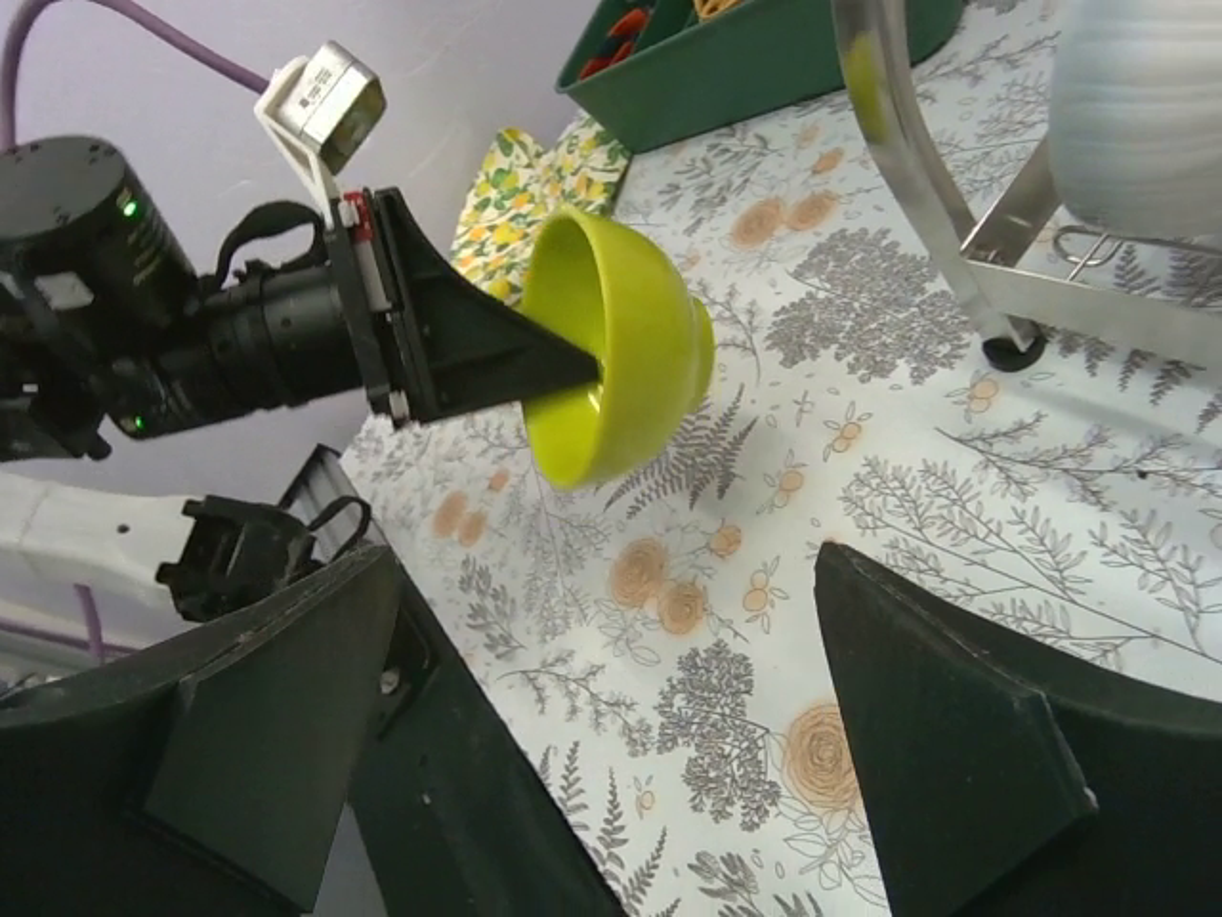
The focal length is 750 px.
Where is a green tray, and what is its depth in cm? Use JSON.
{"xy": [694, 77], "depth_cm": 51.6}
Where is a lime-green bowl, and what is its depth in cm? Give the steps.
Position in the image: (631, 325)
Endpoints: (615, 225), (620, 475)
Apparent size = √((620 - 615)² + (475 - 225)²) = 250 px
Actual size ≈ 9.3 cm
Distance from the camera = focal length · actual size / apparent size = 750 · 9.3 / 250 = 27.9 cm
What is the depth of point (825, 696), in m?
0.30
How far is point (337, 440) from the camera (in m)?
0.81
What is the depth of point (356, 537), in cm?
64.1
